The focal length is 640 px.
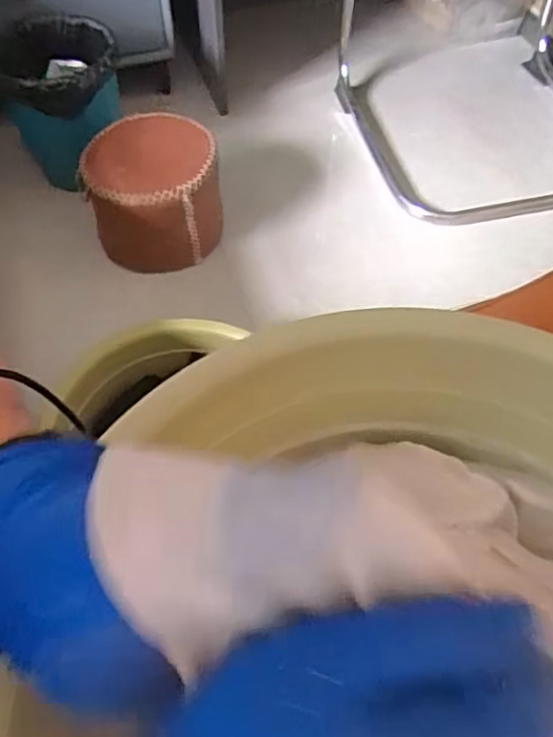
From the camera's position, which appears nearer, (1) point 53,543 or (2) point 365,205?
(1) point 53,543

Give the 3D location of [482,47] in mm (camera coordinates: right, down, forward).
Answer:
(511, -797, 1541)

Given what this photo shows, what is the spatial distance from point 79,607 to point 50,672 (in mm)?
35

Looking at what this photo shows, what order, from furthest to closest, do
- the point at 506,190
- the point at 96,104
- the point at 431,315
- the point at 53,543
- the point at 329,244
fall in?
the point at 506,190, the point at 329,244, the point at 96,104, the point at 431,315, the point at 53,543

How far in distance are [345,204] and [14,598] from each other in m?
1.163

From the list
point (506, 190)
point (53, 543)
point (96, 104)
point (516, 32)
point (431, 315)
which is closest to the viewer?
point (53, 543)

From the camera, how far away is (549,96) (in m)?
1.432

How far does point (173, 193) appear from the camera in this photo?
1.022 meters

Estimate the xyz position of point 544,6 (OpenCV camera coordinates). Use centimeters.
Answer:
(64.8, -87.6, 149.7)

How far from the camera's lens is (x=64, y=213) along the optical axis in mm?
1239

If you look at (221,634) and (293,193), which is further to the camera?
(293,193)

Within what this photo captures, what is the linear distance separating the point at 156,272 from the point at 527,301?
0.839 metres

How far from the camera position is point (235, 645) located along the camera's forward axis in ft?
0.637

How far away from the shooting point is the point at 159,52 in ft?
4.081

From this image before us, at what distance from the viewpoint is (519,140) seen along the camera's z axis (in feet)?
4.655

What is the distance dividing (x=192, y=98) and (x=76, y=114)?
33.7 cm

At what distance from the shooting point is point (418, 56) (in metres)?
1.446

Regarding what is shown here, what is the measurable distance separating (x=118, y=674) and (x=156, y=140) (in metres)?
1.011

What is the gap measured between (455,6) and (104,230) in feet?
3.407

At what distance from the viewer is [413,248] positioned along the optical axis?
125.6 cm

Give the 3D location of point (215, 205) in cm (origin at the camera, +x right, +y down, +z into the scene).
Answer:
(-10.6, -28.8, 110.2)

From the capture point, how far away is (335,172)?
1.299m

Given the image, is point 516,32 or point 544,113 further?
point 516,32
